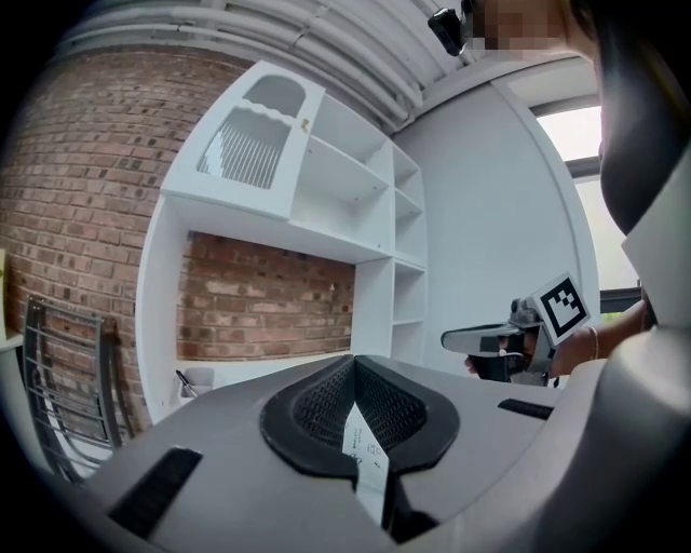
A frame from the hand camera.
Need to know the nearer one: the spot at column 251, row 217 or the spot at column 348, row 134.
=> The spot at column 251, row 217, it seems.
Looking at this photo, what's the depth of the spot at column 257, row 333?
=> The depth is 57.5 cm.
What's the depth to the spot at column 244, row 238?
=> Approximately 48.4 cm.
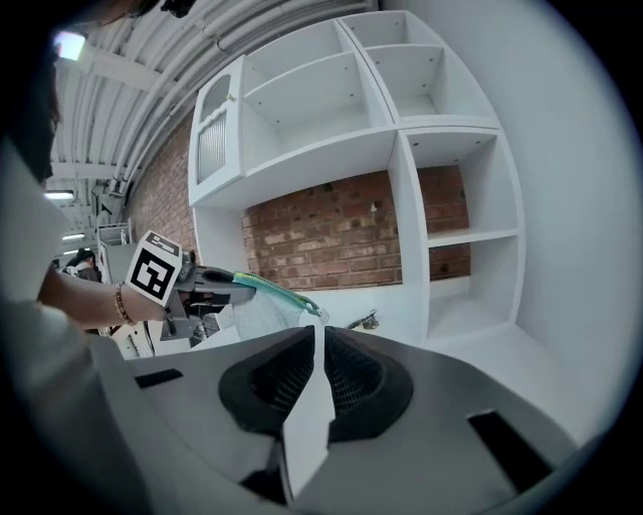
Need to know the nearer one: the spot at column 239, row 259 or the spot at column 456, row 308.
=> The spot at column 456, row 308, it seems.
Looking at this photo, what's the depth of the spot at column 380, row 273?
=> The depth is 61.2 cm.
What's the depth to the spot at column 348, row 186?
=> Approximately 59.6 cm.
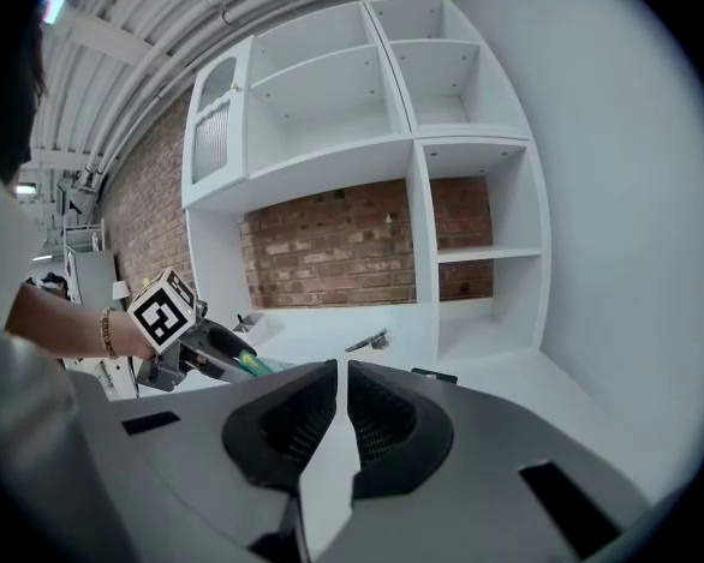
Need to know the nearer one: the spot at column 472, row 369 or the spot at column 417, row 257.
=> The spot at column 472, row 369, it seems.
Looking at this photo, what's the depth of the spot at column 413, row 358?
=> The depth is 43.1 cm.
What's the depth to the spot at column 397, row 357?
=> Approximately 45.0 cm.
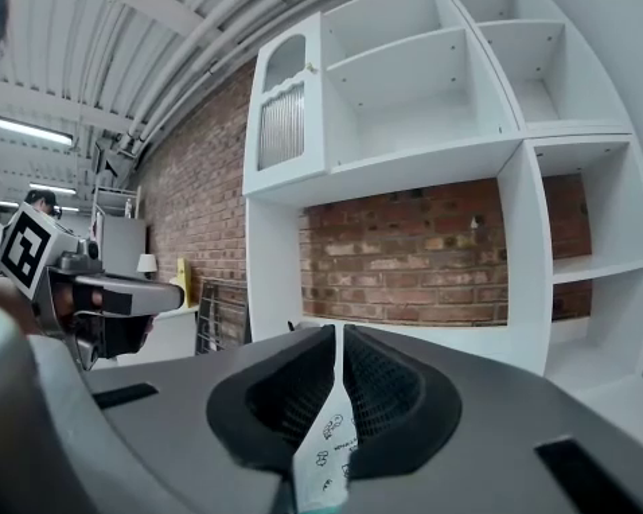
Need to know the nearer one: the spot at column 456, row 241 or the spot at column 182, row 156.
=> The spot at column 456, row 241, it seems.
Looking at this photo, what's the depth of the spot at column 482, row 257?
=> The depth is 52.0 cm.
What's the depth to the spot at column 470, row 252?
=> Approximately 53.8 cm.
